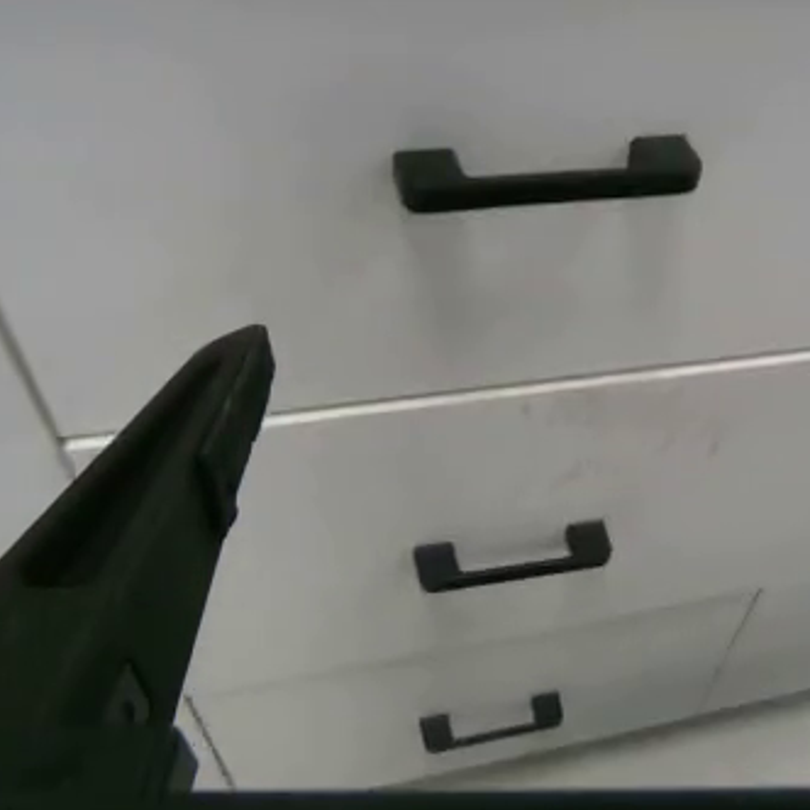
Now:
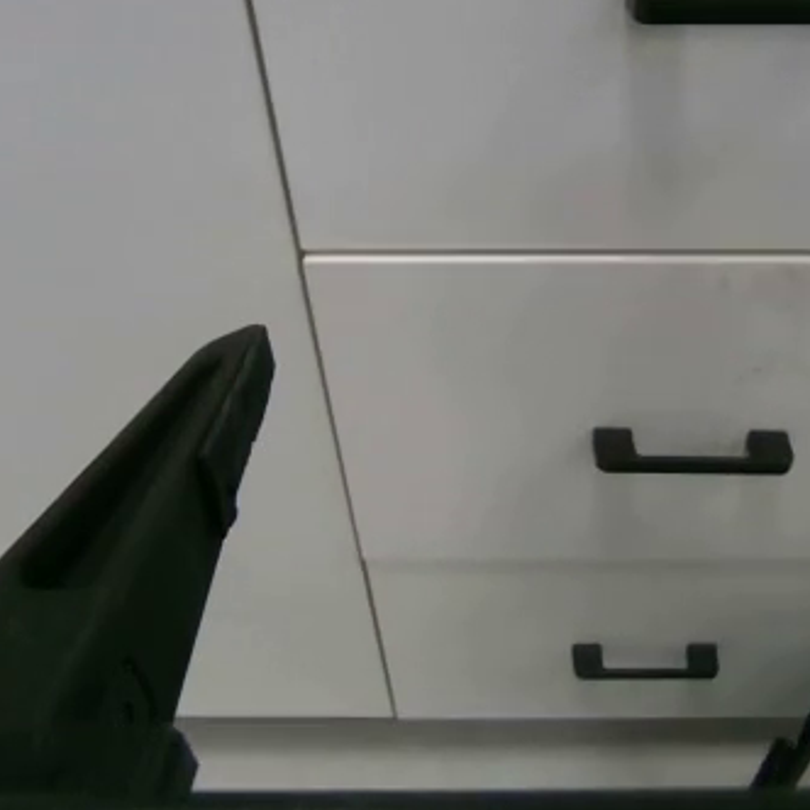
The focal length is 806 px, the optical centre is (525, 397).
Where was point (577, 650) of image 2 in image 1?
[424, 723]
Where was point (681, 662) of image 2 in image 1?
[528, 715]
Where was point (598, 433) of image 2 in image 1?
[419, 550]
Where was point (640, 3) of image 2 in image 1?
[411, 195]
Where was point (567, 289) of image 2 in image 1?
[370, 435]
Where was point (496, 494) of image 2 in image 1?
[321, 616]
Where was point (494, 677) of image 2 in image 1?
[342, 762]
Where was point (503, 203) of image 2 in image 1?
[291, 369]
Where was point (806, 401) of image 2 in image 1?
[616, 495]
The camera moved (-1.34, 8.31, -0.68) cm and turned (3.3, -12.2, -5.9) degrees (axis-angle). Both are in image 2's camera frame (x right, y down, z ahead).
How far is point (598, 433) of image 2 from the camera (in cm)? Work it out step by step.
In image 1: (419, 550)
Lens distortion: small
With the camera's turn undone = (419, 550) rotated by (-3.3, 12.2, 5.9) degrees = (573, 594)
Parallax in y = 594 - 433 = 161 px
Pixels from centre = 594 - 397 = 197 px
Depth = (focal length * move down - pixels from centre * move ahead) / parallax = (806 * 8.31 - 197 * (-0.68)) / 161 = (6697.86 - (-133.96)) / 161 = 6831.82 / 161 = 42.4 cm
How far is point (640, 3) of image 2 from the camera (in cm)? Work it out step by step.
In image 1: (411, 195)
Lens distortion: small
With the camera's turn undone = (411, 195) rotated by (-3.3, 12.2, 5.9) degrees = (602, 243)
Parallax in y = 243 - 3 = 240 px
Pixels from centre = 243 - 397 = -154 px
Depth = (focal length * move down - pixels from centre * move ahead) / parallax = (806 * 8.31 - (-154) * (-0.68)) / 240 = (6697.86 - 104.72) / 240 = 6593.14 / 240 = 27.5 cm
